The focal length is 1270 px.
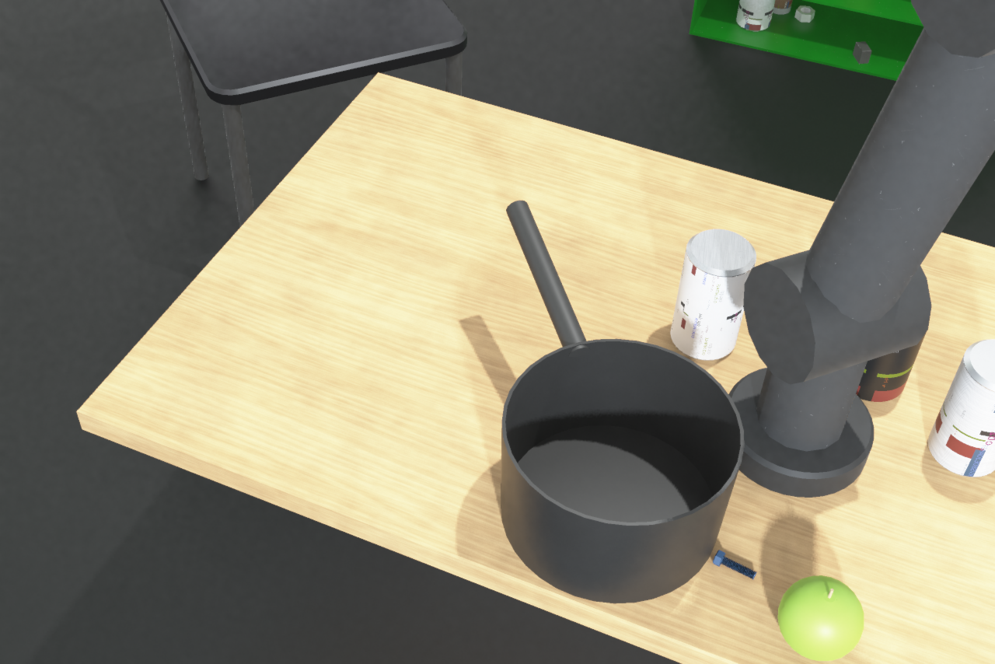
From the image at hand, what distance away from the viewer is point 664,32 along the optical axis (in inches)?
115.96

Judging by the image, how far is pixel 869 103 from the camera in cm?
277.2

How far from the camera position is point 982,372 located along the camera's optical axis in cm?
109.1

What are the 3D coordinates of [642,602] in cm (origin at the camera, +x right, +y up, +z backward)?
(12.1, -22.7, -106.0)

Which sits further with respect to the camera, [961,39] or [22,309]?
[22,309]

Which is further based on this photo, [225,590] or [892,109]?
[225,590]

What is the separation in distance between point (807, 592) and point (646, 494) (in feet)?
0.599

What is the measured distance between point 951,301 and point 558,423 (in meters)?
0.463

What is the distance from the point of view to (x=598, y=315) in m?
1.297

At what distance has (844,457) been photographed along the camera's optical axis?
1131mm

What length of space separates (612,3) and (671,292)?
1.860 metres

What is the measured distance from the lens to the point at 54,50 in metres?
2.813

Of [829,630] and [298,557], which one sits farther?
[298,557]

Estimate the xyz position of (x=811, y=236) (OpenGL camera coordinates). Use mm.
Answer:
(346, 105, -1393)

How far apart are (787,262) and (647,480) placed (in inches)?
9.66

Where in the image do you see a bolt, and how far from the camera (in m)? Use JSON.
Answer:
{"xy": [732, 564], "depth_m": 1.079}

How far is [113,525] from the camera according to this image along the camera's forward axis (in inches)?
76.14

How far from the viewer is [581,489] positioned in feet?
3.726
